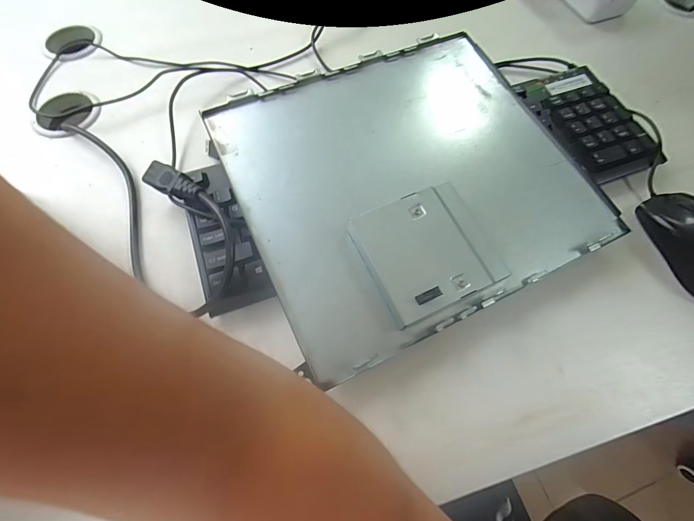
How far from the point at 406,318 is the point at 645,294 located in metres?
0.221

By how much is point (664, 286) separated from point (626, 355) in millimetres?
79

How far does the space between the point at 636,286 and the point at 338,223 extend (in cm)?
26.6

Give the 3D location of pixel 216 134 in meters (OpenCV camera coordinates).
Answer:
(-0.117, -0.113, 0.302)

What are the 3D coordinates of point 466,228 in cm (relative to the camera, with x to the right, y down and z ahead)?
(9.6, -2.6, 27.0)

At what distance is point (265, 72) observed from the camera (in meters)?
0.395

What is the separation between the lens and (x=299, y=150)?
311 millimetres

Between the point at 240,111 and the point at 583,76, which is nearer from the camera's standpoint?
the point at 240,111

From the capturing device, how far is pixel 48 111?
0.358m

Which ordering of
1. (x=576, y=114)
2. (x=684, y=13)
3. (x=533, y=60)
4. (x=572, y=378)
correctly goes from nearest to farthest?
(x=572, y=378), (x=576, y=114), (x=533, y=60), (x=684, y=13)

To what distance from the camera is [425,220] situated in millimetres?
267

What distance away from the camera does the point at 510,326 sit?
27.6 centimetres

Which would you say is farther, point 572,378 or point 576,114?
point 576,114

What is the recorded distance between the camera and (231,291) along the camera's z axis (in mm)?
266

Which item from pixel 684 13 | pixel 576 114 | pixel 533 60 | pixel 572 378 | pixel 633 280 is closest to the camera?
pixel 572 378

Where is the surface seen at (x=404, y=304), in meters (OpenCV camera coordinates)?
(0.041, 0.031, 0.239)

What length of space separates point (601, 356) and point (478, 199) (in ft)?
0.516

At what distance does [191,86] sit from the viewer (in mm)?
351

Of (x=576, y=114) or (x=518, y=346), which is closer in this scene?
(x=518, y=346)

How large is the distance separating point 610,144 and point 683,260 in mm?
121

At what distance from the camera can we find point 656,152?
0.321 metres

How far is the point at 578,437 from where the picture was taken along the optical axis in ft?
0.780

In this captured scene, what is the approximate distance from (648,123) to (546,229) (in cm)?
17.3
